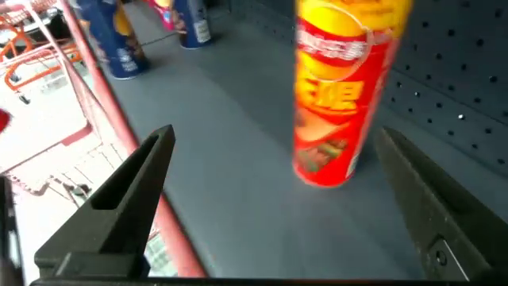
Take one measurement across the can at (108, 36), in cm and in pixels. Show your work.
True size ≈ 5.8 cm
Edge pixels: (95, 42), (131, 26)
Size in the image = sqrt((131 - 95)^2 + (42 - 26)^2) = 39 px
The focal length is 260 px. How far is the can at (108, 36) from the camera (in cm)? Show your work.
Distance = focal length * true size / size in the image = 260 * 5.8 / 39 = 38.7 cm
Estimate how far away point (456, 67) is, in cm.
25.8
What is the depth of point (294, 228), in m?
0.249
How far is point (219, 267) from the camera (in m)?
0.229
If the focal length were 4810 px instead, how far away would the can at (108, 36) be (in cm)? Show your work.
Distance = focal length * true size / size in the image = 4810 * 5.8 / 39 = 715.3 cm
